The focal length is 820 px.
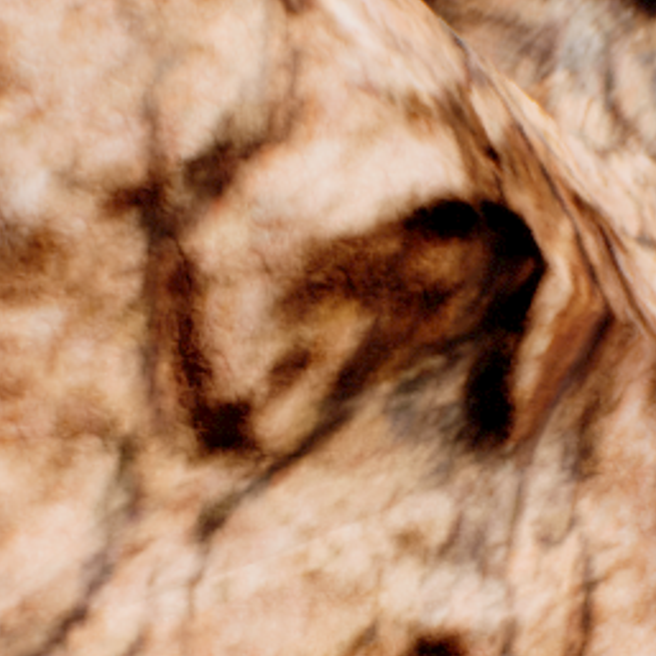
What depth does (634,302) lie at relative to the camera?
4.75 meters

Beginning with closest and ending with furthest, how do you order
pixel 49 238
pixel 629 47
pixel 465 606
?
pixel 49 238
pixel 465 606
pixel 629 47

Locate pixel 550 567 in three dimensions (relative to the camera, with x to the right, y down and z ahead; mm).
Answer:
(1311, 1433, 4659)

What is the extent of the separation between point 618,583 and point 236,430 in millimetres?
2730

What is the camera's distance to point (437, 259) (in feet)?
12.1

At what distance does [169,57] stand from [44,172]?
701 millimetres

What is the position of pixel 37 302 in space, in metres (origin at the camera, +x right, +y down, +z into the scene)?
(-1.24, -0.08, 3.53)

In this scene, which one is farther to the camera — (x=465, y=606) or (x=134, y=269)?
(x=465, y=606)

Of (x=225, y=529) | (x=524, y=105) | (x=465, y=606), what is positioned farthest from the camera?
(x=524, y=105)

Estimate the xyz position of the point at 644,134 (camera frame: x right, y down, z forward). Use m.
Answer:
(2.11, -1.24, 5.75)

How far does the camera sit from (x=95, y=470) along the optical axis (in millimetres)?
3560

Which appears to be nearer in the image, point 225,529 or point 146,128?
point 146,128

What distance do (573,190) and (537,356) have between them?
1278mm

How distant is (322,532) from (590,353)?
1717mm

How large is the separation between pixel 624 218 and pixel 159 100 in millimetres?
3146

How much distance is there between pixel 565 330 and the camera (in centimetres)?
424

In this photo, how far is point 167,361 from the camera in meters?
3.58

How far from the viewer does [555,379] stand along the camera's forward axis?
437cm

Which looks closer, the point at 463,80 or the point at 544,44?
the point at 463,80

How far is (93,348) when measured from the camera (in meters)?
3.55

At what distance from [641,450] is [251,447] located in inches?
97.8

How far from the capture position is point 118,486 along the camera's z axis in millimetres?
3569

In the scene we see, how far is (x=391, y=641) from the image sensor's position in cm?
435
